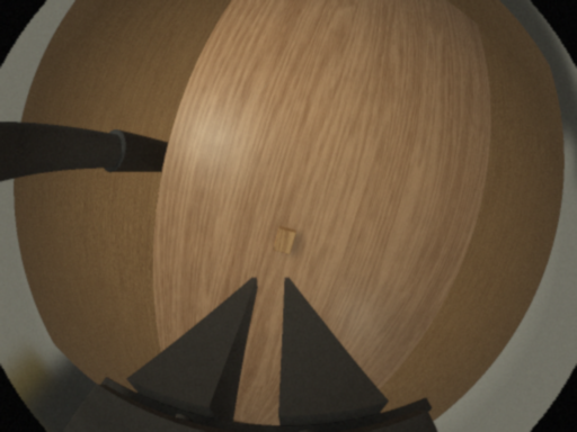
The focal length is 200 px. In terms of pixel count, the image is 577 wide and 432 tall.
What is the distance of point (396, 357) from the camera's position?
0.399 meters

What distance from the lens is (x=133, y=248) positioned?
1070 millimetres

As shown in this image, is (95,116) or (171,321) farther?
(95,116)

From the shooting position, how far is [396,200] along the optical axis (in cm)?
32.3

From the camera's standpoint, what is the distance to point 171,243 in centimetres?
33.5

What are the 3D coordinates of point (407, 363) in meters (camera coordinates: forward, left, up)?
(1.297, -1.119, -1.395)

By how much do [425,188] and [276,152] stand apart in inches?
11.12

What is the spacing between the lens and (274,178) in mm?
316

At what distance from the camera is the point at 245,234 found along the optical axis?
1.089 feet

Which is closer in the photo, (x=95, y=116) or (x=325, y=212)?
(x=325, y=212)

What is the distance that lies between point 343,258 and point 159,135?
1.178 m

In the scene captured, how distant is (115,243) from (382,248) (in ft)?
5.254

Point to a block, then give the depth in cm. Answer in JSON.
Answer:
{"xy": [284, 240], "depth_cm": 31.2}

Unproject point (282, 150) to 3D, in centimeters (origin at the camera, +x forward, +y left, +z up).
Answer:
(30.7, 1.0, 10.4)

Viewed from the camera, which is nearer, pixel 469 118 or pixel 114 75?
pixel 469 118

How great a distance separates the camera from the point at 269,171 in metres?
0.314

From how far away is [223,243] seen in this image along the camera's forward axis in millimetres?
335

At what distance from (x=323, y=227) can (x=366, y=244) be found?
3.39 inches
